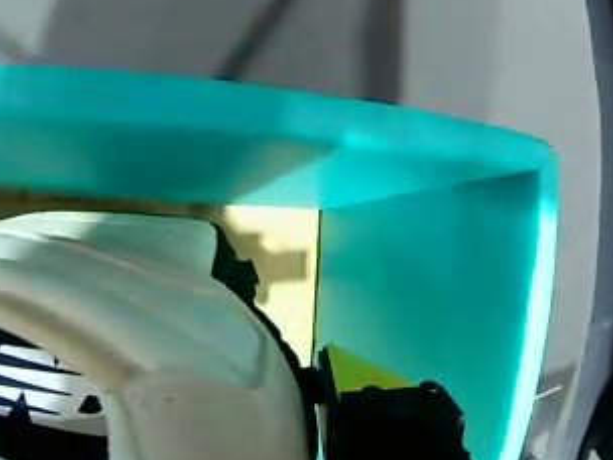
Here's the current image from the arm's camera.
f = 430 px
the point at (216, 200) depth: 18.6 cm
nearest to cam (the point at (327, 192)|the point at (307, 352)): the point at (327, 192)
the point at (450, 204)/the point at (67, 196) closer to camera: the point at (450, 204)
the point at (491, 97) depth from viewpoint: 26.3 cm
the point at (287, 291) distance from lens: 21.7 cm
